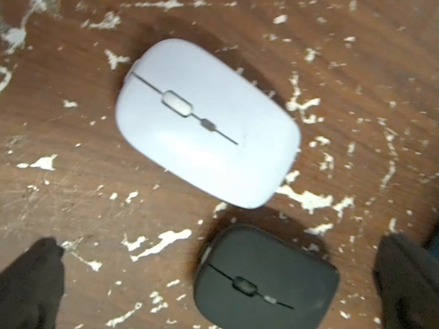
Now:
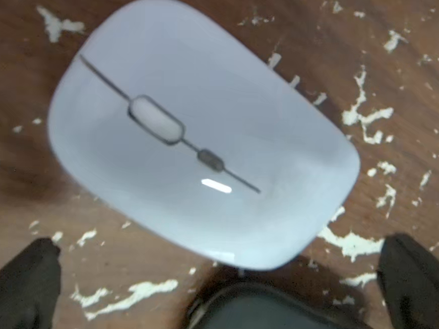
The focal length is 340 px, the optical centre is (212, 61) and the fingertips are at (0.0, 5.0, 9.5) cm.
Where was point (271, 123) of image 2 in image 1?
[241, 104]
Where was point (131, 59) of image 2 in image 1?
[161, 71]
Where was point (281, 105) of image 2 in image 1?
[246, 95]
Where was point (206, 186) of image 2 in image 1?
[206, 140]
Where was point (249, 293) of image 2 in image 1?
[241, 229]
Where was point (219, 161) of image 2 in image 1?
[213, 125]
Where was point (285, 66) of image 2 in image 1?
[246, 74]
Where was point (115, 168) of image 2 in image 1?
[155, 133]
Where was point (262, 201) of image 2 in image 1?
[240, 149]
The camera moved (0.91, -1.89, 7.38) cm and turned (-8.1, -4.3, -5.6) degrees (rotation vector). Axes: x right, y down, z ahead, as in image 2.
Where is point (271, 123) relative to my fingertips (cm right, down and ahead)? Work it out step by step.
In image 1: (241, 104)
Lens distortion: small
Without the rotation = (241, 104) rotated by (8.1, 4.3, 5.6) degrees = (265, 60)
Shift in y = 60 - 123 = -63 px
Pixels from centre = 60 - 61 = -1 px
Depth = (focal length * move down - pixels from centre * move ahead) / shift = (340 * (-1.89) - (-1) * 7.38) / (-63) = (-642.6 - (-7.38)) / (-63) = -635.22 / (-63) = 10.1 cm
Right of the camera ~ 1.7 cm
Down from the camera ~ 1.7 cm
Offset = (right, down, depth) - fingertips = (1.7, 1.7, 10.1) - (0.0, 5.0, 9.5) = (1.7, -3.3, 0.6) cm
Between the fingers? no
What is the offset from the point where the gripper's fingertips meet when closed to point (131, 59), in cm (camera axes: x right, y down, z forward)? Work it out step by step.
In image 1: (161, 71)
Lens distortion: small
Without the rotation = (161, 71) rotated by (8.1, 4.3, 5.6) degrees = (188, 19)
Shift in x = 188 - 131 = 57 px
Pixels from centre = 188 - 212 = -24 px
Depth = (focal length * move right - pixels from centre * move ahead) / shift = (340 * 0.91 - (-24) * 7.38) / 57 = (309.4 - (-177.12)) / 57 = 486.52 / 57 = 8.5 cm
Right of the camera = (x - centre x) * depth / focal length = (131 - 212) * 8.5 / 340 = -2.0 cm
Down from the camera = (y - centre y) * depth / focal length = (59 - 61) * 8.5 / 340 = -0.1 cm
Offset = (right, down, depth) - fingertips = (-2.0, -0.1, 8.5) - (0.0, 5.0, 9.5) = (-2.0, -5.1, -1.0) cm
Between the fingers? no
